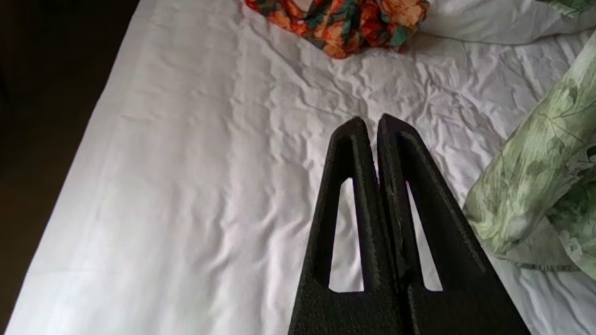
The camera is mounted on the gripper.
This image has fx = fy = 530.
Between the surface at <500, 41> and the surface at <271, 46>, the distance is 53 cm.
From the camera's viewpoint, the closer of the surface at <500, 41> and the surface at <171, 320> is the surface at <171, 320>.
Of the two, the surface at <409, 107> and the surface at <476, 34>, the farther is the surface at <476, 34>.
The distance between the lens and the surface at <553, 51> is 116 cm.
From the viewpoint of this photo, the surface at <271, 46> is 104 cm away.
